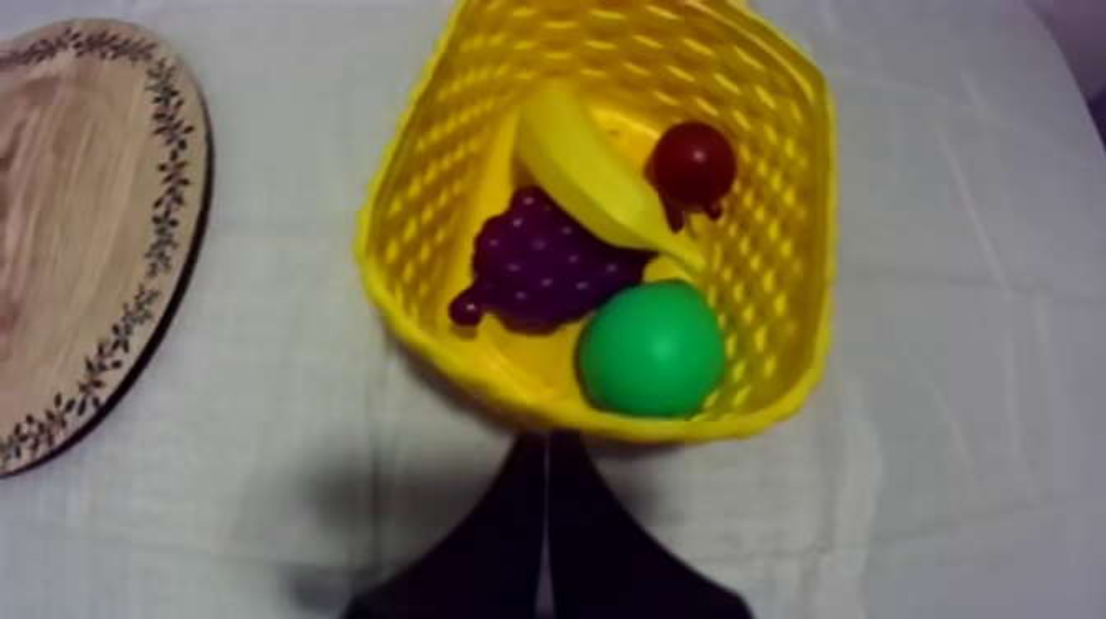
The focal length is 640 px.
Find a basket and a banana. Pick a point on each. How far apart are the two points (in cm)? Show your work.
Basket: at (422, 214), depth ≈ 26.0 cm
Banana: at (585, 163), depth ≈ 26.2 cm
Offset across the image ≈ 7.1 cm
Depth offset = 26.2 - 26.0 = 0.2 cm
Distance = √(offset across the image² + depth offset²) = √(7.1² + 0.2²) = 7.1 cm
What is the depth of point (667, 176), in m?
0.33
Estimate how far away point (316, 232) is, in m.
0.31
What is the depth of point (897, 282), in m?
0.37
